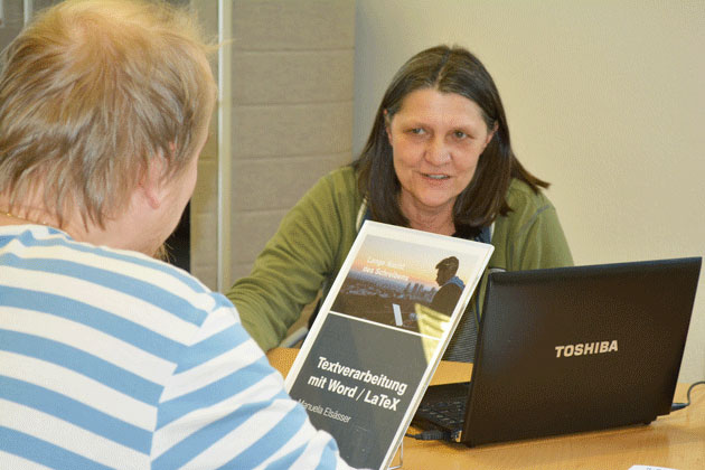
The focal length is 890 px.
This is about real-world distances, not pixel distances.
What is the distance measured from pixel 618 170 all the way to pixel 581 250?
341 mm

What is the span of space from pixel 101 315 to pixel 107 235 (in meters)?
0.19

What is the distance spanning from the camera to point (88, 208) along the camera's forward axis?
2.93 ft

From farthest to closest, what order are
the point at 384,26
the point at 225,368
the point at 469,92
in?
the point at 384,26 → the point at 469,92 → the point at 225,368

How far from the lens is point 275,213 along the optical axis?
3578 mm

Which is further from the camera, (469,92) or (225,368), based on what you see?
(469,92)

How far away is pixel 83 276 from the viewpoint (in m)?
0.78

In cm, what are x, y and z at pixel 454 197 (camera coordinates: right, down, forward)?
(25, -9, 214)

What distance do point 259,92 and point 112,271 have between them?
273 cm

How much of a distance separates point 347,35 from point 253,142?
2.07 ft

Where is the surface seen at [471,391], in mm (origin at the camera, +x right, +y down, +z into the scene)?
(183, 239, 1358)

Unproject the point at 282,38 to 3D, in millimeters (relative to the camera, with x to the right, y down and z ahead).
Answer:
(-272, -763, 3439)

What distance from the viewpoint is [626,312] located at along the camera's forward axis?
1.43 m

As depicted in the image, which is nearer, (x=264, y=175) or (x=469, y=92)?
(x=469, y=92)

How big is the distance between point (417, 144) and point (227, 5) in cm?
143

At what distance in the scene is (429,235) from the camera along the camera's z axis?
1.36m

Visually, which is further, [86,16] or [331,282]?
[331,282]

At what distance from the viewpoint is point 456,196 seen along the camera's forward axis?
7.00 ft

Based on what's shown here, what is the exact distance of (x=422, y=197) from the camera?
2.10 m

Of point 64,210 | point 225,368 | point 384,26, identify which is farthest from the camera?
point 384,26

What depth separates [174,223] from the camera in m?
1.01

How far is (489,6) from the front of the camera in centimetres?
351

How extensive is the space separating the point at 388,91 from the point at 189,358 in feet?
4.90
